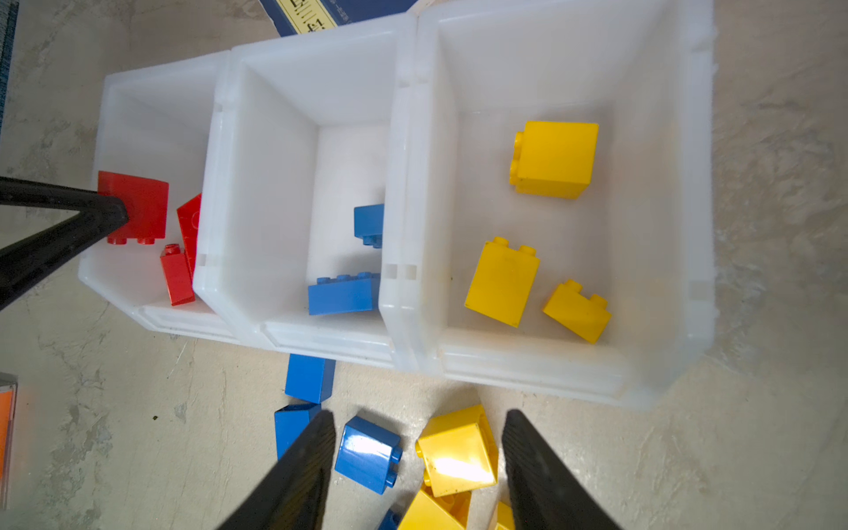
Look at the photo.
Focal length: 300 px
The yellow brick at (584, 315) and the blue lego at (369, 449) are 16cm apart.
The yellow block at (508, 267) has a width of 3cm.
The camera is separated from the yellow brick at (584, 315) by 17cm.
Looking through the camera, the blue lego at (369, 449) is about 21cm away.
